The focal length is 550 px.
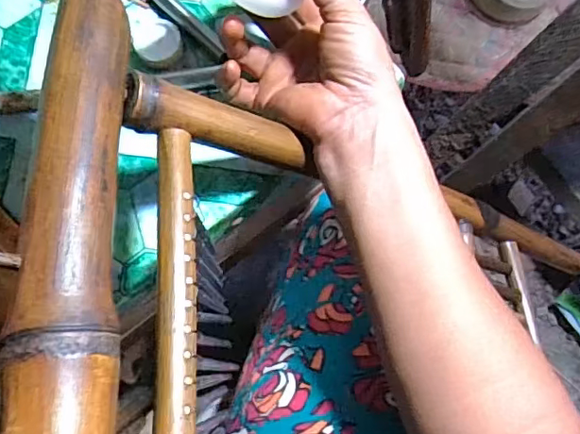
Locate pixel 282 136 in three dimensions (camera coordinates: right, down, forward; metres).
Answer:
(-0.004, -0.048, 0.323)

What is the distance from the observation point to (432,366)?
294 mm

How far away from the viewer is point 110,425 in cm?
19.8

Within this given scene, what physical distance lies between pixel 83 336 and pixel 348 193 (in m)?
0.17

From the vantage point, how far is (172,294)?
0.25m

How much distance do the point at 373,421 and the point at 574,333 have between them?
0.67m

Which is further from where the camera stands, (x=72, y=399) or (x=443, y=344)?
(x=443, y=344)

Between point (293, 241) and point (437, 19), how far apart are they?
46.1 cm

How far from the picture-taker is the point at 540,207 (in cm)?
97.5

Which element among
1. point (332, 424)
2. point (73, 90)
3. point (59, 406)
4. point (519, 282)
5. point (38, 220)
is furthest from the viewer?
point (519, 282)

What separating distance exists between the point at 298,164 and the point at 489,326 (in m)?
0.14

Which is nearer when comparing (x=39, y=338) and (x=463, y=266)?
(x=39, y=338)

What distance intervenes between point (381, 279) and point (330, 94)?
11.0cm

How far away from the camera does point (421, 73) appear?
79.6cm

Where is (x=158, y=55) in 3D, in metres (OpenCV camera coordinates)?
(-0.089, -0.110, 0.375)

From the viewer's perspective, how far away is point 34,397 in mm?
184

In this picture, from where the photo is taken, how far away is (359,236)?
0.31m

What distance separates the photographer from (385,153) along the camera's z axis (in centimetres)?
30.8

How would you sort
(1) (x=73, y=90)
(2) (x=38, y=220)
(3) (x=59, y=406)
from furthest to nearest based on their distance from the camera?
(1) (x=73, y=90), (2) (x=38, y=220), (3) (x=59, y=406)

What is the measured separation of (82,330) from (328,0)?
0.718 ft

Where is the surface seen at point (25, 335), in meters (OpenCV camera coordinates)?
(-0.091, 0.041, 0.192)

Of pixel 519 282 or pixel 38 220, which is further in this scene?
pixel 519 282

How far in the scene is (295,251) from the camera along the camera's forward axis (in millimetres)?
464
